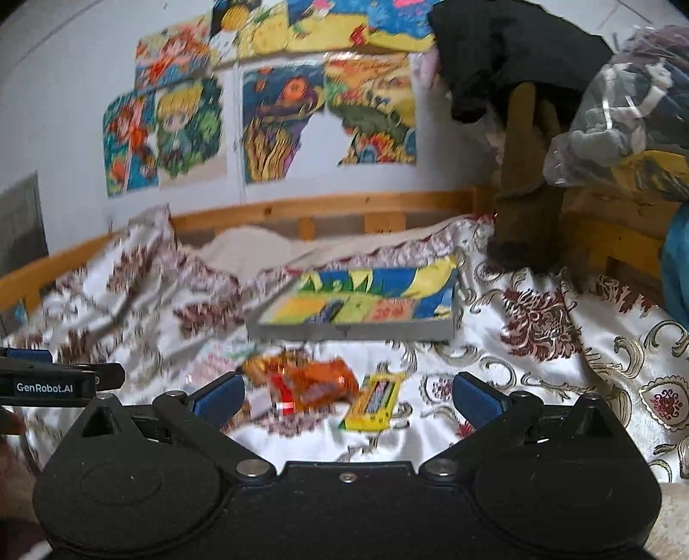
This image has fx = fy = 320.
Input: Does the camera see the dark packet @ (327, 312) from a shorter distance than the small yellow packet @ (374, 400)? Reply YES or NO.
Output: NO
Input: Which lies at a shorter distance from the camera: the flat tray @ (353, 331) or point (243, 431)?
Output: point (243, 431)
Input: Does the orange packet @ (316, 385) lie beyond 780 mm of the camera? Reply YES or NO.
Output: NO
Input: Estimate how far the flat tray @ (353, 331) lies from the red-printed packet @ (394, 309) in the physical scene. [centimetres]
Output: 8.2 cm
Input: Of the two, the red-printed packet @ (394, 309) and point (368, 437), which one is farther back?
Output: the red-printed packet @ (394, 309)
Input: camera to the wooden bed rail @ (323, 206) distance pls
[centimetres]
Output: 88.4 cm
